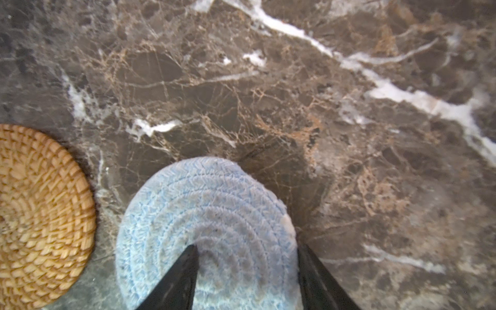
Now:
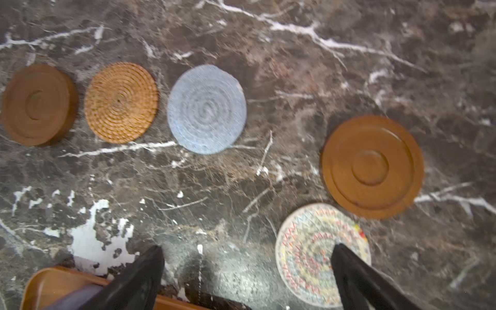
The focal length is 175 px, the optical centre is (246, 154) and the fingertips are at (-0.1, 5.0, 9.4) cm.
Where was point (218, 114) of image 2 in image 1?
[233, 282]
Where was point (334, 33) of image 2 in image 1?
out of view
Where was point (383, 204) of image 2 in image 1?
out of view
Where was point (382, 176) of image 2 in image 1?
out of view
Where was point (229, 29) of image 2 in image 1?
[270, 80]
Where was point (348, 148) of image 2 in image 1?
out of view
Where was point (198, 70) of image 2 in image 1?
[191, 170]
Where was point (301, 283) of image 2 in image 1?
out of view
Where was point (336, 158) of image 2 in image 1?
out of view
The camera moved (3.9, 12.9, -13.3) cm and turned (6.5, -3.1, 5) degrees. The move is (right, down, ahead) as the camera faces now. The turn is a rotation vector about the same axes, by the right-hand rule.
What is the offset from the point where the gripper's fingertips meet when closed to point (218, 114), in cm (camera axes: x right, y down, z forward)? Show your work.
In image 1: (233, 282)
Lens distortion: small
Without the rotation = (233, 282) rotated by (-6.5, 3.1, -5) degrees = (255, 316)
Shift in y = 316 - 114 = 202 px
Pixels from centre = 316 - 154 = 162 px
Depth = (focal length * move down - pixels from centre * move ahead) / shift = (175 * 12.9 - 162 * (-13.3)) / 202 = (2257.5 - (-2154.6)) / 202 = 4412.1 / 202 = 21.8 cm
Right of the camera ~ -3.5 cm
Down from the camera ~ -4.7 cm
Offset = (right, down, depth) - fingertips = (-3.5, -4.7, 21.8) - (-0.1, 5.0, 9.4) = (-3.4, -9.7, 12.4) cm
Between the fingers? no
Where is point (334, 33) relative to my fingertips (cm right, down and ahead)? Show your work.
In image 1: out of view, so can't triangulate
Depth by eye ~ 22.2 cm
Right of the camera ~ 11.3 cm
Down from the camera ~ -14.5 cm
Offset = (right, down, depth) - fingertips = (11.3, -14.5, 22.2) - (-0.1, 5.0, 9.4) = (11.4, -19.5, 12.8) cm
Between the fingers? no
